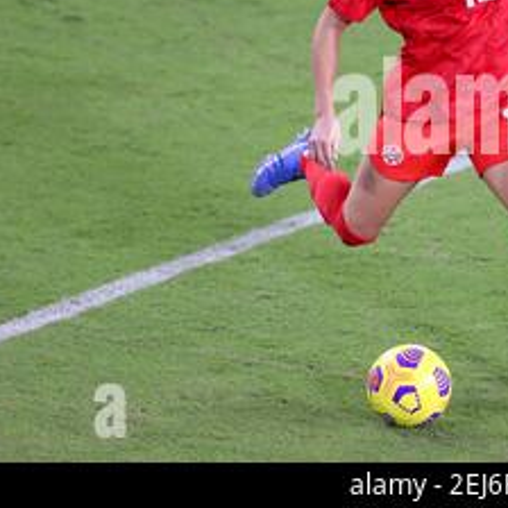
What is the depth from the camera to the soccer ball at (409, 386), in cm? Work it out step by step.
Edge pixels: (366, 385), (452, 385)
Physical size across the line of sight ≈ 29.3 cm
Apparent size = 452 - 366 = 86 px
Focal length ≈ 3980 px
Depth = focal length * physical size / apparent size = 3980 * 29.3 / 86 = 1356.0 cm
